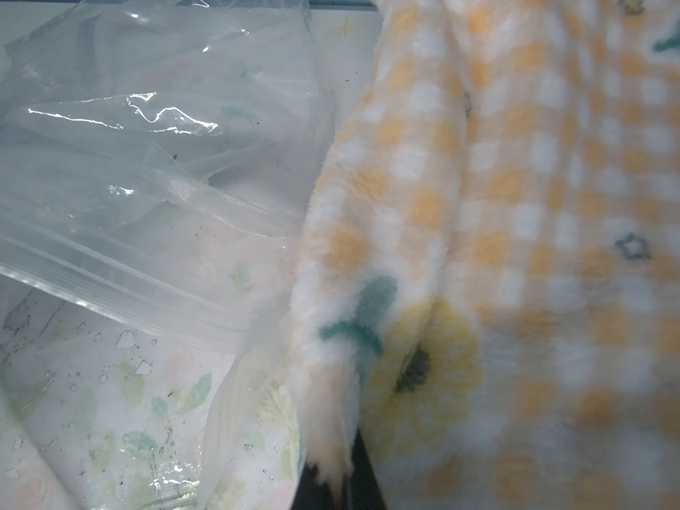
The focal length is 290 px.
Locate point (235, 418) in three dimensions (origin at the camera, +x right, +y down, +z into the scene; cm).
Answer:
(-9.8, 14.3, 26.0)

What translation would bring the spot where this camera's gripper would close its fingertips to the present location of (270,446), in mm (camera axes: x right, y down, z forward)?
(-60, 108, 158)

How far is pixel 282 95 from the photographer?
376 millimetres

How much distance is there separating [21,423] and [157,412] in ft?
0.466

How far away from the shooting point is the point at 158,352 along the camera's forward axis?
11.05 inches

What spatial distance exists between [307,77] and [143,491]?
1.510 ft

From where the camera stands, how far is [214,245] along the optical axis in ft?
1.017

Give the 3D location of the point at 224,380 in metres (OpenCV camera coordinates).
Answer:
(-0.112, 0.113, 0.270)

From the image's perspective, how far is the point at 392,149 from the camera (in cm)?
11.1

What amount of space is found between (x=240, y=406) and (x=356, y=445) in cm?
22.8

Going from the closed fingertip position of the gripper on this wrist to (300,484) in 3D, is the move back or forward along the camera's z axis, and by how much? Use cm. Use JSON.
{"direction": "back", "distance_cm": 2.9}

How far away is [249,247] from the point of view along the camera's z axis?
30.5 cm

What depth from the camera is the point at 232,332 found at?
0.924 feet

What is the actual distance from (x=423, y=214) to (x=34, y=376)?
41.0 cm

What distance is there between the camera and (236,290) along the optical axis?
0.292 metres

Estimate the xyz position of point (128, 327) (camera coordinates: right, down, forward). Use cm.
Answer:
(-22.4, 7.1, 29.0)

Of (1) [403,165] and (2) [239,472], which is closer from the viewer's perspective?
(1) [403,165]

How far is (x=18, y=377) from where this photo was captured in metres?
0.280

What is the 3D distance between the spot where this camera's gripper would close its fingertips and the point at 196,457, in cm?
23.5

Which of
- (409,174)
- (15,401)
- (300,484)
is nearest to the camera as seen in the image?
(300,484)

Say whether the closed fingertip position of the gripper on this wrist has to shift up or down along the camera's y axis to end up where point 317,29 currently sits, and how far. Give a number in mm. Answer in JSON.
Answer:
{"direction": "up", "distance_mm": 348}

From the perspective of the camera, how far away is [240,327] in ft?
0.928

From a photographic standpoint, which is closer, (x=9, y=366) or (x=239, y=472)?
(x=239, y=472)

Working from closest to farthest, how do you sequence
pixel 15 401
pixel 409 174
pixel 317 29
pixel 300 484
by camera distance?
pixel 300 484, pixel 409 174, pixel 15 401, pixel 317 29

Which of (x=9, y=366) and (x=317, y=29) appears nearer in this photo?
(x=9, y=366)

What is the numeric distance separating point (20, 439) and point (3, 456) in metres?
0.019

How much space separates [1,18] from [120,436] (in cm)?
69.1
